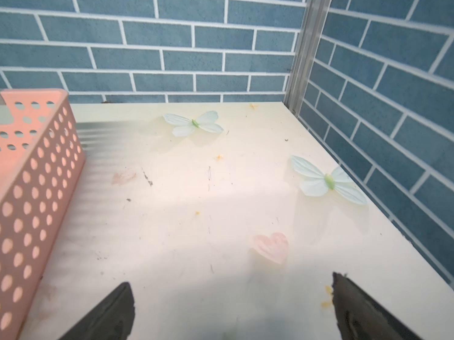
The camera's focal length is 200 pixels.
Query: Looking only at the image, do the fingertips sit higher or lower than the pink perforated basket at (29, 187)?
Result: lower
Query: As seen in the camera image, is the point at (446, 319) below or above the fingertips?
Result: below
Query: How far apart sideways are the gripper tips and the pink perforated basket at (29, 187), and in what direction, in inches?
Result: left: 6.2 in
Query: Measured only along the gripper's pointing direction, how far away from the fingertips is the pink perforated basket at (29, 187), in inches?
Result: approx. 2.9 in
